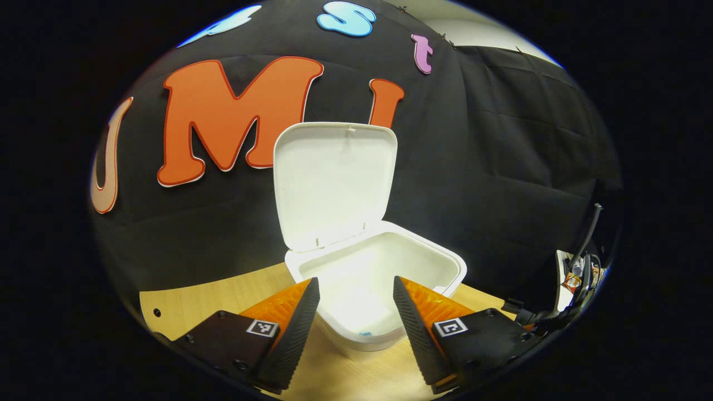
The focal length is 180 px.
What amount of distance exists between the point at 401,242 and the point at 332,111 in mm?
387

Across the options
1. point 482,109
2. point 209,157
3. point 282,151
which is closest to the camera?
point 282,151

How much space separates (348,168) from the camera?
24.1 cm

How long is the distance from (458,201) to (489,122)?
0.44m

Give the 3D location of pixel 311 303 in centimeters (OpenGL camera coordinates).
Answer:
(-3.2, -8.2, -10.9)

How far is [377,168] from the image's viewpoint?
0.881 ft

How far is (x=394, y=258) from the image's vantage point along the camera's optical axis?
0.32 meters

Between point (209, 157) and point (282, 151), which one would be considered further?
point (209, 157)

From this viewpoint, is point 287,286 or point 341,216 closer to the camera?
point 341,216

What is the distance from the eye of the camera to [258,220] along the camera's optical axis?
0.40m

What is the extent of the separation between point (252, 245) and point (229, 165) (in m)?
0.25

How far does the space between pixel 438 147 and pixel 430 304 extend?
0.73 meters

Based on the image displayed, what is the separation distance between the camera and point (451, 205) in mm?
699

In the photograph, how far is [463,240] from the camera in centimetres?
69.3

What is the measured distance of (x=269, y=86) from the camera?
0.26 meters

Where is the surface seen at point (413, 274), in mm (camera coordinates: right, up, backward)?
(105, -140, -285)

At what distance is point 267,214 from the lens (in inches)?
16.05

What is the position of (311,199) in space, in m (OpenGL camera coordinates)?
(-0.057, 0.009, -0.229)

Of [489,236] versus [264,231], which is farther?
[489,236]

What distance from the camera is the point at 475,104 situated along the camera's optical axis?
1.736ft

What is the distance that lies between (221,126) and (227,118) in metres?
0.02

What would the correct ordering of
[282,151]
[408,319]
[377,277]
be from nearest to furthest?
[408,319], [282,151], [377,277]

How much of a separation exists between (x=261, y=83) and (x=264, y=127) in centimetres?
11.9
